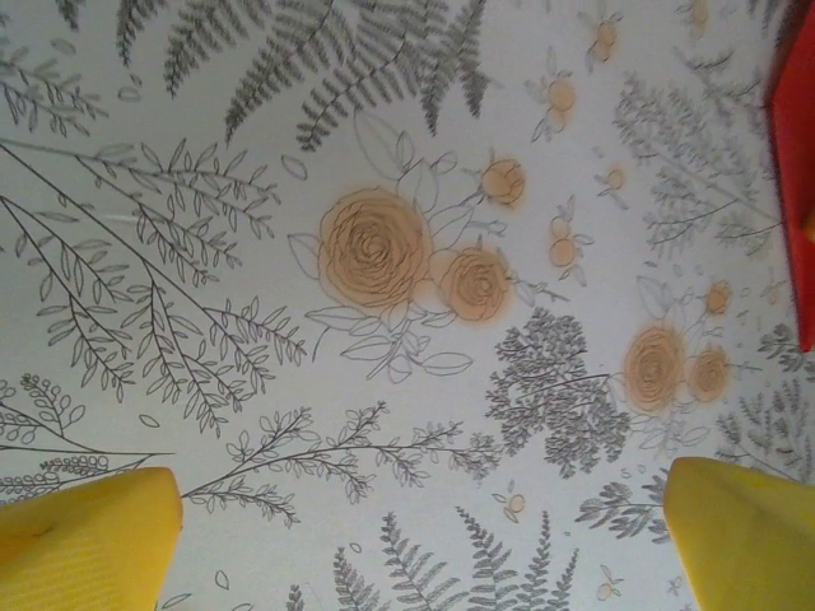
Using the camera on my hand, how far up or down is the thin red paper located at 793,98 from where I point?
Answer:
up 0.057 meters
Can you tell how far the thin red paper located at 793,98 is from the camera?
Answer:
~0.257 meters
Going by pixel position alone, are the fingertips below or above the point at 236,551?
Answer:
above
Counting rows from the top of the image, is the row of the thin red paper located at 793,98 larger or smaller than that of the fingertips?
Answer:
smaller
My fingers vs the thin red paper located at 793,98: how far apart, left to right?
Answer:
right 0.197 meters
